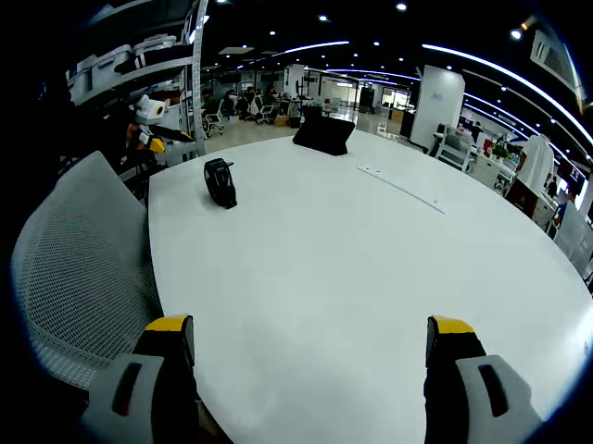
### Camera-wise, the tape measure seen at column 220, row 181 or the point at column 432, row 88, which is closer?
the tape measure seen at column 220, row 181

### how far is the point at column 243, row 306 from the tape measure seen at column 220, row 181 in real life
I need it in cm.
approx. 24.9 cm

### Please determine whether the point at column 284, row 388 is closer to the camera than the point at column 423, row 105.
yes

